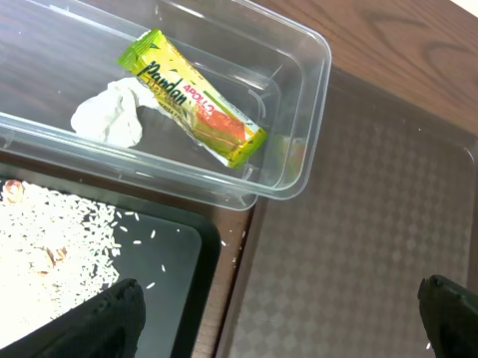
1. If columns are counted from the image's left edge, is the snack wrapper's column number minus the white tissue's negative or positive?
positive
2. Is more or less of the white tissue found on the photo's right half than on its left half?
less
